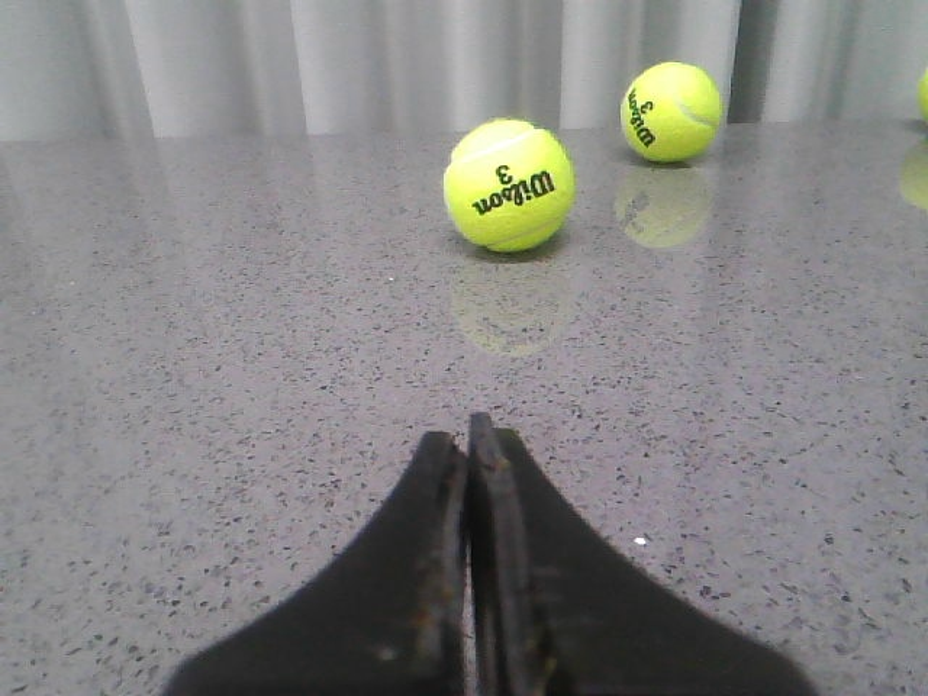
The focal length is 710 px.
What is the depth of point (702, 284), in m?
0.332
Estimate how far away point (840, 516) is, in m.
0.199
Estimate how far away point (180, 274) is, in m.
0.372
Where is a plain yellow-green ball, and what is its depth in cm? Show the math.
Location: (511, 170)
Edge pixels: (508, 119), (508, 251)
Size in pixels = 251 - 119 = 132 px
Physical size ≈ 6.6 cm
Depth = focal length * physical size / size in pixels = 710 * 6.6 / 132 = 35.5 cm
